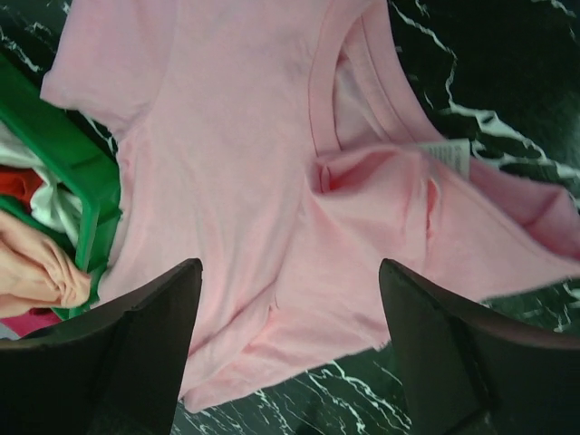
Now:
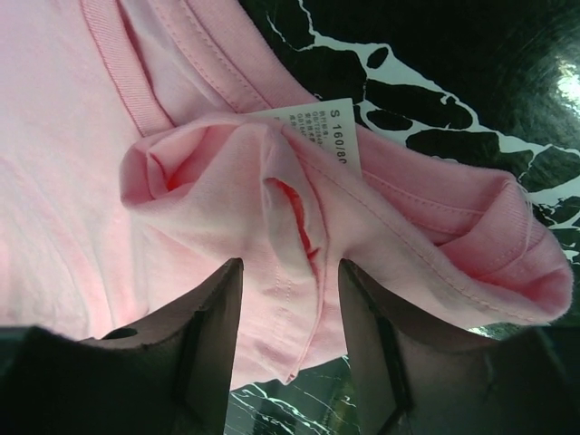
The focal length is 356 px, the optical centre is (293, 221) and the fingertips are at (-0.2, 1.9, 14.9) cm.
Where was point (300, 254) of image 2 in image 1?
[422, 236]
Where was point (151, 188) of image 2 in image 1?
[323, 186]
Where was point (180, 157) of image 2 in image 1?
[347, 168]
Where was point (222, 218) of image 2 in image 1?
[375, 208]
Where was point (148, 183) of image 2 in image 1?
[321, 183]
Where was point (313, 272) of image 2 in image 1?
[425, 249]
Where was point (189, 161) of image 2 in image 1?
[351, 171]
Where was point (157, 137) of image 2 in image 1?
[331, 156]
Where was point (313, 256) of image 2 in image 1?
[429, 237]
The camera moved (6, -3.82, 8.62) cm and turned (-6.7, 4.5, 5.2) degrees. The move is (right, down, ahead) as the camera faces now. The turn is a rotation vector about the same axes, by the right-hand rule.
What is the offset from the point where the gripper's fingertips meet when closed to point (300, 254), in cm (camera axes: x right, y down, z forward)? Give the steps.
Match in image 1: (422, 236)
Lens distortion: small
Without the rotation = (422, 236) rotated by (6.7, -4.5, -5.2) degrees = (391, 184)
Shift in x = 391 − 300 = 91 px
Pixels from centre = 391 − 293 = 98 px
Depth = (focal length × move right − pixels from centre × move ahead) ÷ shift = (356 × 6 − 98 × 8.62) ÷ 91 = (2136 − 844.76) ÷ 91 = 1291.24 ÷ 91 = 14.2 cm
Right of the camera = (x − centre x) × depth ÷ focal length = (300 − 293) × 14.2 ÷ 356 = 0.3 cm
Down from the camera = (y − centre y) × depth ÷ focal length = (254 − 221) × 14.2 ÷ 356 = 1.3 cm
From the fingertips = (right, down, depth) − fingertips = (0.3, 1.3, 14.2) − (-0.2, 1.9, 14.9) = (0.5, -0.6, -0.7) cm
Between the fingers? yes
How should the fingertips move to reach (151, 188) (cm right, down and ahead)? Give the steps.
Match in image 1: (323, 186)
Lens distortion: small
Without the rotation = (323, 186) rotated by (6.7, -4.5, -5.2) degrees = (290, 142)
Shift in x = 290 − 151 = 139 px
Pixels from centre = 290 − 293 = -3 px
Depth = (focal length × move right − pixels from centre × move ahead) ÷ shift = (356 × 6 − (-3) × 8.62) ÷ 139 = (2136 − (-25.86)) ÷ 139 = 2161.86 ÷ 139 = 15.6 cm
Right of the camera = (x − centre x) × depth ÷ focal length = (151 − 293) × 15.6 ÷ 356 = -6.2 cm
Down from the camera = (y − centre y) × depth ÷ focal length = (188 − 221) × 15.6 ÷ 356 = -1.4 cm
From the fingertips = (right, down, depth) − fingertips = (-6.2, -1.4, 15.6) − (-0.2, 1.9, 14.9) = (-6.0, -3.3, 0.7) cm
Between the fingers? no
